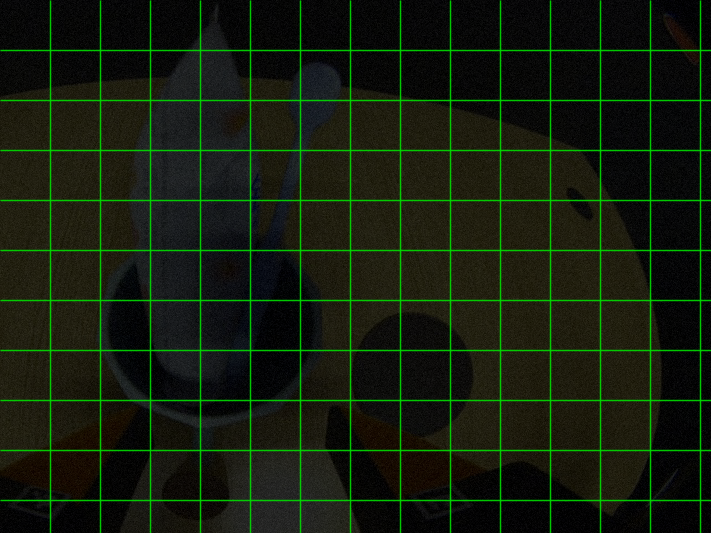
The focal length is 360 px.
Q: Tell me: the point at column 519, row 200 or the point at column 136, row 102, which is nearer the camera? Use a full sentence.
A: Between the point at column 519, row 200 and the point at column 136, row 102, the one more in the foreground is the point at column 136, row 102.
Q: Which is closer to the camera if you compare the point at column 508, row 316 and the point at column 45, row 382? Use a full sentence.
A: Between the point at column 508, row 316 and the point at column 45, row 382, the lens is nearest to the point at column 45, row 382.
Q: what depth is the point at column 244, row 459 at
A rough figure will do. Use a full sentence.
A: Seen from the camera, the point at column 244, row 459 lies at a depth of 181 millimeters.
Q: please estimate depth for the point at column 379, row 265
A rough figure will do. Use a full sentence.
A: The point at column 379, row 265 is at a depth of 274 millimeters.
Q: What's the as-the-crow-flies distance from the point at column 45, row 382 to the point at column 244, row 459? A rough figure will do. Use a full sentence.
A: Measured in 3D, the distance from the point at column 45, row 382 to the point at column 244, row 459 is 143 millimeters.
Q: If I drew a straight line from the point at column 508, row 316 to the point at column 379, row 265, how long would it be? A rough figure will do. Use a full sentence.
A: In the real scene, the point at column 508, row 316 and the point at column 379, row 265 are separated by 134 millimeters, point to point.
